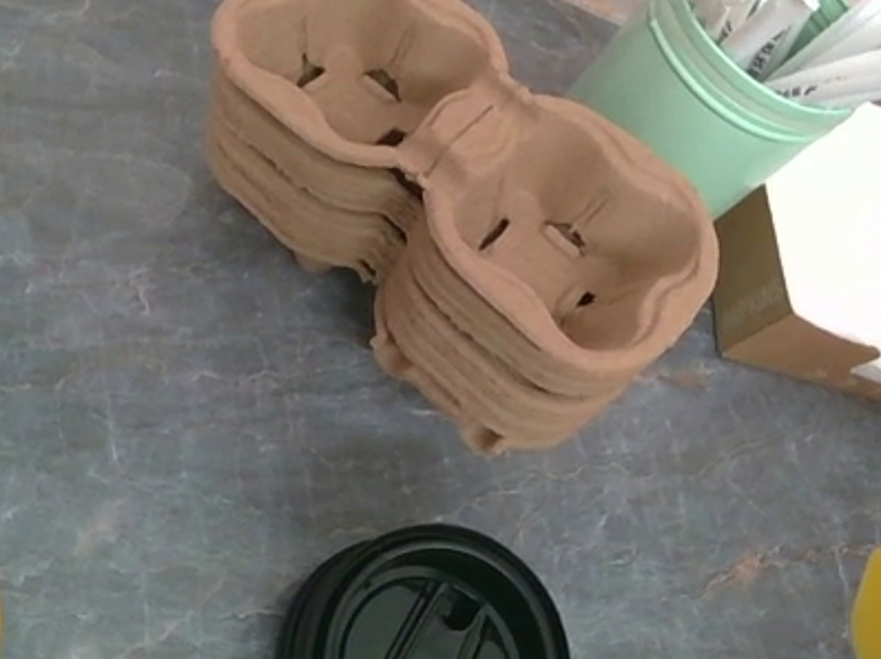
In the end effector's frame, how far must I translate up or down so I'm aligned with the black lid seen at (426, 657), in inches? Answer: Down: 7.1 in
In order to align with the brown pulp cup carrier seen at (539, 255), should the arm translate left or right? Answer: Right
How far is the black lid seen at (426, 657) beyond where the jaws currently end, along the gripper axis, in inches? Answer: 5.5 in
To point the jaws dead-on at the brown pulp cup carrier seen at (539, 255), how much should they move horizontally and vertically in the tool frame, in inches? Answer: Right: 1.9 in, down: 3.2 in
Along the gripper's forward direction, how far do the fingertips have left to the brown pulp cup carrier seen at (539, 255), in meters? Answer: 0.258 m
